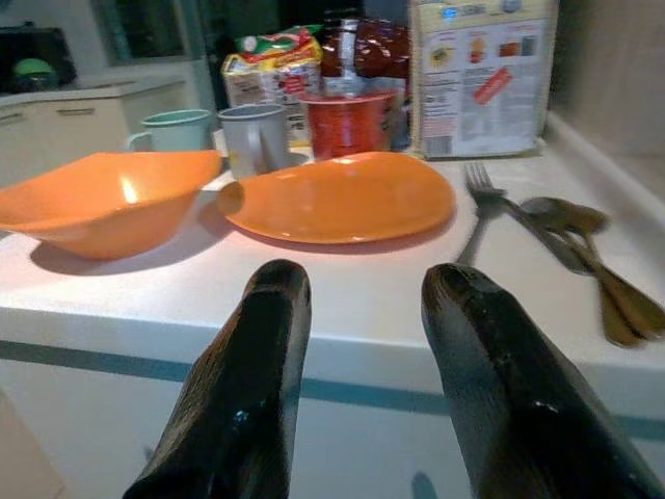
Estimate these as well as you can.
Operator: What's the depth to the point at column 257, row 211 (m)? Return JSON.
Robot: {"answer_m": 0.392}
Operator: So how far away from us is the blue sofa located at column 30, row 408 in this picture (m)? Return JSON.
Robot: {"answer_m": null}
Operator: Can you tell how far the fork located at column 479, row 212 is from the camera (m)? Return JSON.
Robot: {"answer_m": 0.357}
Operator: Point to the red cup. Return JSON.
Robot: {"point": [349, 123]}
